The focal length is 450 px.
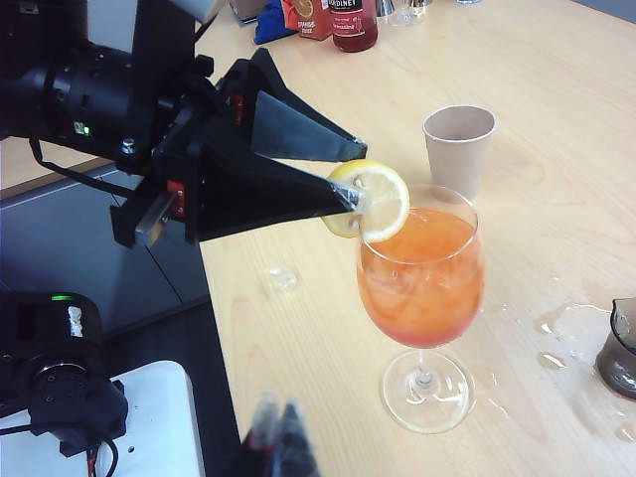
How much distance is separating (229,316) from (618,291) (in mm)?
379

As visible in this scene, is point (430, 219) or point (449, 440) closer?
point (430, 219)

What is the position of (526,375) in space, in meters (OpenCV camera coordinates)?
(0.169, 0.115, 0.380)

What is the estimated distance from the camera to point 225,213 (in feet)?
0.72

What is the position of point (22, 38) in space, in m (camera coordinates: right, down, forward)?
(-0.134, -0.089, 0.201)

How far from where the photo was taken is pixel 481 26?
86.7 cm

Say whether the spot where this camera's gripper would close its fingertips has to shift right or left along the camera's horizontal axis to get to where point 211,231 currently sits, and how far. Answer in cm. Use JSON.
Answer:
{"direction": "left", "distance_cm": 4.6}

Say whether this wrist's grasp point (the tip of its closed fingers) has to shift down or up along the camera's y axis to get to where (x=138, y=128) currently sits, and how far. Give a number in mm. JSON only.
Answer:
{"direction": "up", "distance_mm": 87}

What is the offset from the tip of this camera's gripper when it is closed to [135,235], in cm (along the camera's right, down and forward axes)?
(-6.7, -3.8, 8.8)

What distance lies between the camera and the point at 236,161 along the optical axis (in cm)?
20.0

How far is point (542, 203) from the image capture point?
1.690 ft

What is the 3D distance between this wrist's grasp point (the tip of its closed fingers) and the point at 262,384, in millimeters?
338

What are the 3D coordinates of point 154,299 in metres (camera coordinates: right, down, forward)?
(-0.496, 0.184, 1.329)

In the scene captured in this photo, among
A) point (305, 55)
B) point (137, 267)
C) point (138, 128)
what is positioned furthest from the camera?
point (137, 267)

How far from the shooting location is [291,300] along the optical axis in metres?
0.48

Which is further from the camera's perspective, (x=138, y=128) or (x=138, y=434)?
(x=138, y=434)

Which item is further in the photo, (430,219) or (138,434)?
(138,434)

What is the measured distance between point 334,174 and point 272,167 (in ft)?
0.17

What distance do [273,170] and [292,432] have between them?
0.465 ft

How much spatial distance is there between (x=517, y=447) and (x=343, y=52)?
766 millimetres

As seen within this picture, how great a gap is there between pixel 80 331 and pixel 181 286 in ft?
3.27

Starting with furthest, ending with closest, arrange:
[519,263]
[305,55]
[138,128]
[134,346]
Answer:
[134,346]
[305,55]
[519,263]
[138,128]

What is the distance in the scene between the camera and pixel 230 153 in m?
0.20

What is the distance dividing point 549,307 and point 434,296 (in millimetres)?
240

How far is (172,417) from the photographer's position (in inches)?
16.19

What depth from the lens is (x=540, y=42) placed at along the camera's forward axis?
78.1cm

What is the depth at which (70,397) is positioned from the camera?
1.129 ft
